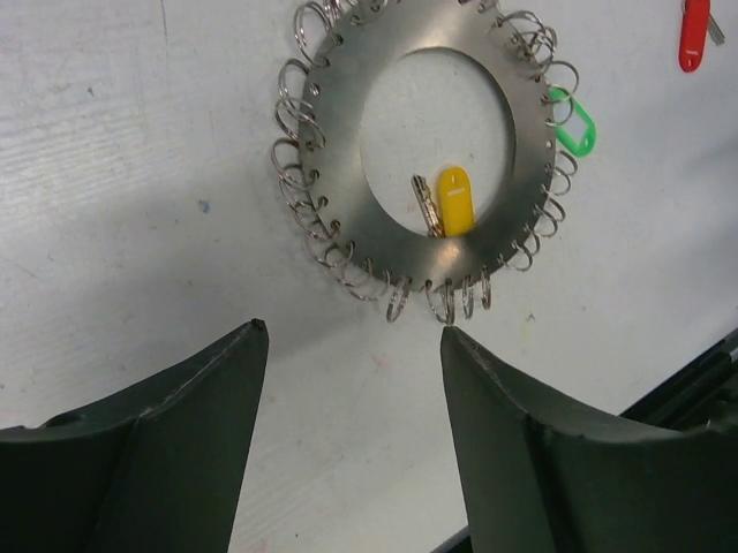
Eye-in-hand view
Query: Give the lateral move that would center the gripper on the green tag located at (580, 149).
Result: About 13cm right, I think.
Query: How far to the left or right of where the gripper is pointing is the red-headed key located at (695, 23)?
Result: Probably 21cm right.
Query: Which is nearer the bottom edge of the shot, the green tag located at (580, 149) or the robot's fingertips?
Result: The robot's fingertips are closer to the bottom edge than the green tag located at (580, 149).
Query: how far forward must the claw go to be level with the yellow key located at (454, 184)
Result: Approx. 10cm.
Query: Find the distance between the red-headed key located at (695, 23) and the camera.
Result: The depth is 29cm.
